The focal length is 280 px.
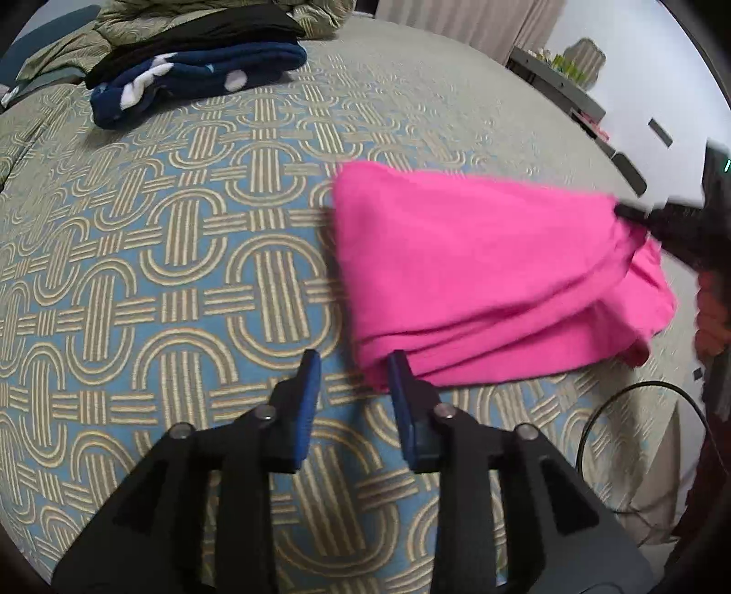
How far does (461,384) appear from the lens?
15.4cm

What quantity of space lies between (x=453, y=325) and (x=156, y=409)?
0.525 feet

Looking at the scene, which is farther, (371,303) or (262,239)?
(262,239)

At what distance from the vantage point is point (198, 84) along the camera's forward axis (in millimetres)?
222

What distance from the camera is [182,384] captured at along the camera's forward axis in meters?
0.121

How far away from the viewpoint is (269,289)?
15.9 cm

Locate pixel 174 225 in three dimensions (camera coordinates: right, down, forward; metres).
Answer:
(-0.125, -0.046, 0.165)

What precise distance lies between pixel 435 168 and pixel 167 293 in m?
0.247

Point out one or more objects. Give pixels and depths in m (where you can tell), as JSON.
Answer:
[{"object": "black cable", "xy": [661, 384]}, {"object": "patterned bedspread", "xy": [183, 274], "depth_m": 0.150}]

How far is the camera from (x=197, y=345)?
133mm

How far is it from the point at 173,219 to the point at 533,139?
0.517 meters

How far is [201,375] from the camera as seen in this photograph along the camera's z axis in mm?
126

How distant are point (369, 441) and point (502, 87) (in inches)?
32.10

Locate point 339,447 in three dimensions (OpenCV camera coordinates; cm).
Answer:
(-0.7, 7.7, 12.5)

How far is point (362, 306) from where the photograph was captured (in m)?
0.137

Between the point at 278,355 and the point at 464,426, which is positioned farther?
the point at 278,355

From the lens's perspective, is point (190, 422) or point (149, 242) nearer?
point (190, 422)

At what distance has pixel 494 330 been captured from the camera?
0.451 ft
